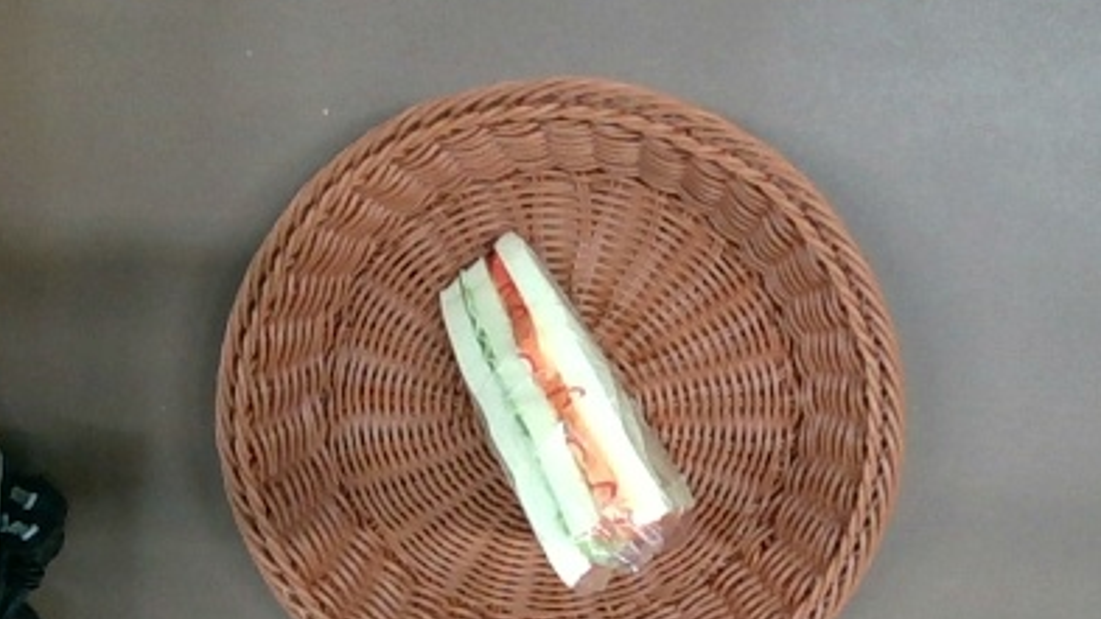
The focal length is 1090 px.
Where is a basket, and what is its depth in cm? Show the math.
Position in the image: (710, 270)
Endpoints: (217, 410), (900, 410)
Apparent span = 900 - 217 = 683 px
Real span: about 29.0 cm
Distance = focal length * real span / apparent span = 1090 * 29.0 / 683 = 46.3 cm
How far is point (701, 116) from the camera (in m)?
0.431
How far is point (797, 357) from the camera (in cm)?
49.6
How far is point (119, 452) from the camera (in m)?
0.533
